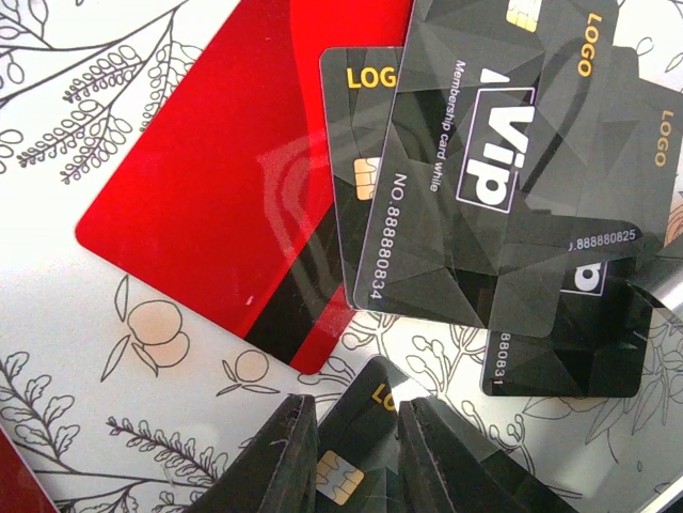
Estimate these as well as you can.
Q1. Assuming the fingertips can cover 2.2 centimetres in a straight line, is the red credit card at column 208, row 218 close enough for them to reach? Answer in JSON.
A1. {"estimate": false}

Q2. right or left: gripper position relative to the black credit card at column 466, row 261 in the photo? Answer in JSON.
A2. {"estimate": "left"}

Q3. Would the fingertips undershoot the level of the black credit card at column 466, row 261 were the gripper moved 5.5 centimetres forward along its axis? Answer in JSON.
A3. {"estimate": false}

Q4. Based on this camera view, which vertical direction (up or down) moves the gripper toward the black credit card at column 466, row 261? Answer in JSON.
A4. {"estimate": "up"}

